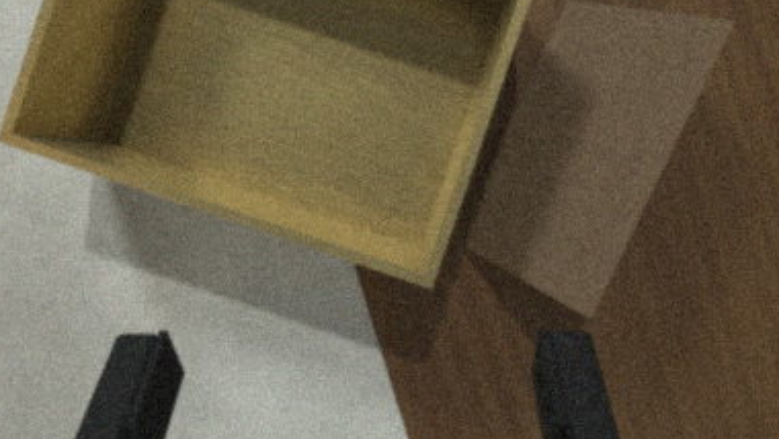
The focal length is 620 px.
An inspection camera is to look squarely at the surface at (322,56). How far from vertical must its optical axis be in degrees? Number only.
0
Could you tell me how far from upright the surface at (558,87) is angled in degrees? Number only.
42
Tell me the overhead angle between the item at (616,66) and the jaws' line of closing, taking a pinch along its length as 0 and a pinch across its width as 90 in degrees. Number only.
64
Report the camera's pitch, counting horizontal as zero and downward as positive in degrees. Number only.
84
